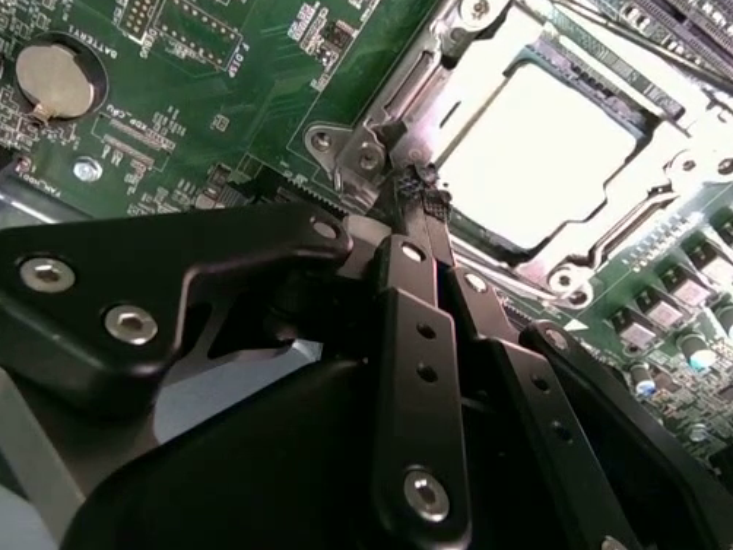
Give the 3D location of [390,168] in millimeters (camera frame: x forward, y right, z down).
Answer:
(153, 6, -28)

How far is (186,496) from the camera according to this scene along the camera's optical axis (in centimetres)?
6.2

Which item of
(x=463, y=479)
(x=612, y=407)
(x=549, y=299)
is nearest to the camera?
(x=463, y=479)

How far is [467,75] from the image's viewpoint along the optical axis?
13.6 cm

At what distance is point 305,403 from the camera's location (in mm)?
80

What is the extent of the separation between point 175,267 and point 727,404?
207 millimetres

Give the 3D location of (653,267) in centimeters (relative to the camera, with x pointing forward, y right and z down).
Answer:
(17.5, 8.7, -0.2)

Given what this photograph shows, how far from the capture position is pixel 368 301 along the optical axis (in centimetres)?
10.8

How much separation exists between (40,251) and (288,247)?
39 mm

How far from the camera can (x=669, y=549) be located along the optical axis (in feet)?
0.276

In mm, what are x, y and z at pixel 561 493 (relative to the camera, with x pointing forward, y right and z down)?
(73, 24, 27)

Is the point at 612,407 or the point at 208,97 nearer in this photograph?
the point at 612,407

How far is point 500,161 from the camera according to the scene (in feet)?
0.487

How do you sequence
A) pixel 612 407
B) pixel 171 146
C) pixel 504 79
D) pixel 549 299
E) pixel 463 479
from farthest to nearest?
pixel 549 299 → pixel 171 146 → pixel 504 79 → pixel 612 407 → pixel 463 479

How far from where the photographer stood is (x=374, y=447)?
6.8 cm

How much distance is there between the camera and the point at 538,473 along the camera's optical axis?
7.7cm

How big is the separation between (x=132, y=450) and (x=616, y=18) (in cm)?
13.3

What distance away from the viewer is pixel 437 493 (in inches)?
2.58

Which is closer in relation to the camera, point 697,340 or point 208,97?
point 208,97

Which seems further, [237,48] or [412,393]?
[237,48]

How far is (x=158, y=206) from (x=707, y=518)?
0.504 feet
